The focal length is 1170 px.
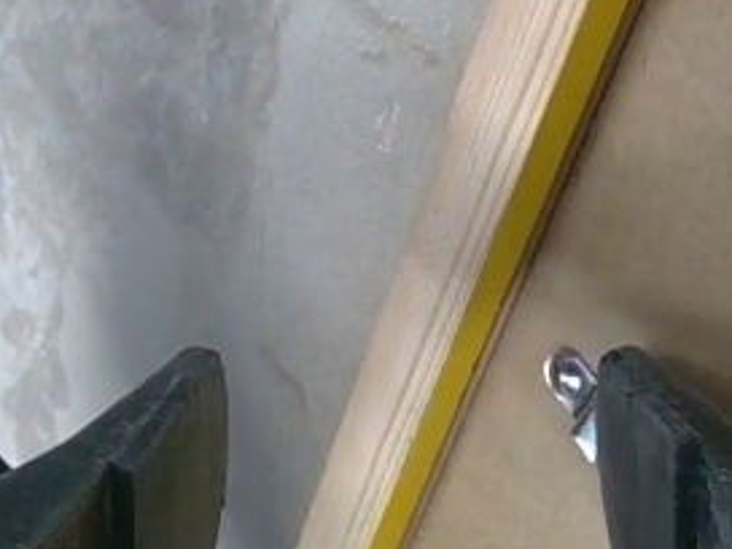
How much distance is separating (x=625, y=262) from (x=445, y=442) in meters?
0.052

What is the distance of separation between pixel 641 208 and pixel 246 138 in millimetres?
101

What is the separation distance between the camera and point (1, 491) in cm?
9.9

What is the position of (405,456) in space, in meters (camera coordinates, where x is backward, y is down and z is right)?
(-0.193, 0.030, 0.007)

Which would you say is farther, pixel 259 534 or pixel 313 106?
pixel 259 534

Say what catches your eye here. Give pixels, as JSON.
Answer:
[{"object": "clip", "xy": [571, 383]}]

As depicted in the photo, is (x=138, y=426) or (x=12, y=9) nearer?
(x=138, y=426)

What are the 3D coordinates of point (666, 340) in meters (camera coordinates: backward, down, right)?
(-0.158, 0.009, 0.041)

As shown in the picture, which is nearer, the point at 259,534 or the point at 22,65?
the point at 259,534

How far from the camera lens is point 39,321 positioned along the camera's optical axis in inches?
13.43

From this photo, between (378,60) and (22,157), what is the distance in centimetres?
16.4

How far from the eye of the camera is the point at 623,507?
13.3cm

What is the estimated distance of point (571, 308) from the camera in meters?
0.171

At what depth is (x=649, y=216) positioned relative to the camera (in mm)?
156

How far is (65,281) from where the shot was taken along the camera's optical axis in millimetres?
319

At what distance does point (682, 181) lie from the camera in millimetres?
151

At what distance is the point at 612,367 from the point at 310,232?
0.308ft

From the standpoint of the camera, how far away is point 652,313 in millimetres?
159
